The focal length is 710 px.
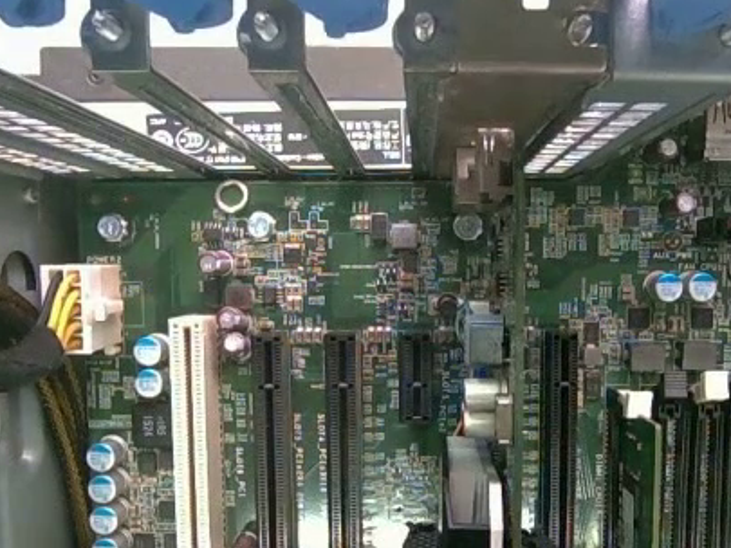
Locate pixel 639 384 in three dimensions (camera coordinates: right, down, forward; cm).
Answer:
(7.9, 3.2, 19.7)

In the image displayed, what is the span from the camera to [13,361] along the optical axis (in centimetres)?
15.7

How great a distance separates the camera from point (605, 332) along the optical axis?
0.653ft

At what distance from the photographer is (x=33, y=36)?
0.099m

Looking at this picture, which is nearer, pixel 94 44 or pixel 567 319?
pixel 94 44

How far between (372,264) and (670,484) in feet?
0.355

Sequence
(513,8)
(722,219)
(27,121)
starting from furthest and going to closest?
1. (722,219)
2. (27,121)
3. (513,8)

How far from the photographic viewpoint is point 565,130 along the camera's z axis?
5.07 inches

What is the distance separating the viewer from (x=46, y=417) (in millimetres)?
203

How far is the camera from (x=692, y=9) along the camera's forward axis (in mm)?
83

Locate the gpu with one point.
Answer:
(477, 500)

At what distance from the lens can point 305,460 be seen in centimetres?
20.6

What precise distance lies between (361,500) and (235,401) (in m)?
0.046

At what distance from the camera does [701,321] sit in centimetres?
19.6

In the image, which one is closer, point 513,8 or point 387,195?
point 513,8

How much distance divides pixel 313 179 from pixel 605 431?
4.36 inches

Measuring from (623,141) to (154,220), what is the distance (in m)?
0.131

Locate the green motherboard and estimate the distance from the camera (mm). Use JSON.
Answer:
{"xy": [352, 287], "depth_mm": 205}

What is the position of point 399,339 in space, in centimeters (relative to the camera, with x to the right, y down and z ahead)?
(1.0, 1.9, 20.1)
